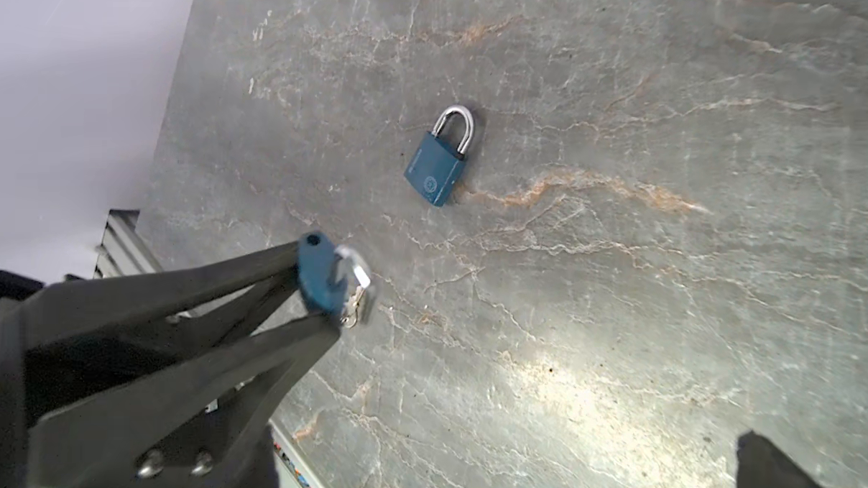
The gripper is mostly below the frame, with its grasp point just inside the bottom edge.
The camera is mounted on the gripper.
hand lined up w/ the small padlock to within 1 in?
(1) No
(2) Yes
(1)
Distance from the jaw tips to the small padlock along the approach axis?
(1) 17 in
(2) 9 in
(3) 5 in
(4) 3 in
(2)
